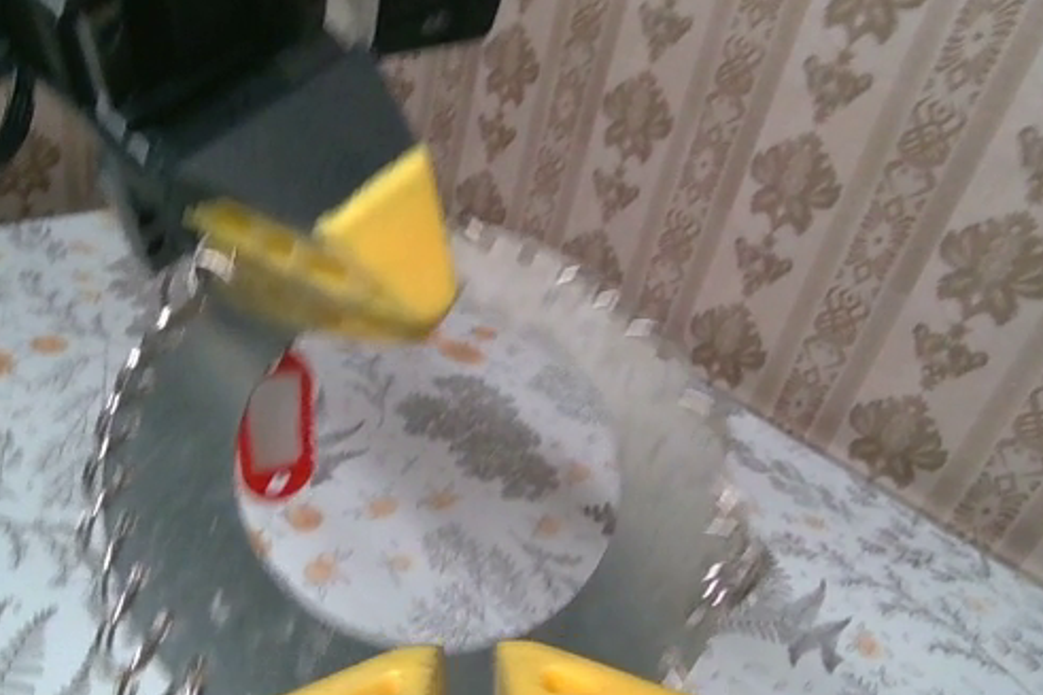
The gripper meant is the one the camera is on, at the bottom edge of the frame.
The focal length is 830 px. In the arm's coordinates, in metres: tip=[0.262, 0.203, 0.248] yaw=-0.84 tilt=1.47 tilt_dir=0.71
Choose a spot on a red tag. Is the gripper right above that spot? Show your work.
Red tag: at (275, 432)
Going straight down, the gripper lands: below the image
Offset right in the image: about -0.038 m
Offset up in the image: about 0.111 m
Image right, in the arm's axes = (cos(yaw), sin(yaw)) = (cos(-0.84), sin(-0.84)) = (0.667, -0.745)
Image up, in the arm's axes = (-sin(yaw), cos(yaw)) = (0.745, 0.667)
Move = offset right * image right + offset up * image up = -0.038 * (0.667, -0.745) + 0.111 * (0.745, 0.667) = (0.057, 0.102) m
Target = tip + move = (0.262, 0.203) + (0.057, 0.102) = (0.319, 0.305) m
Distance to move = sqrt(0.057^2 + 0.102^2) = 0.117 m
Lined up (within 0.02 m)? 0.117 >= 0.02, so no
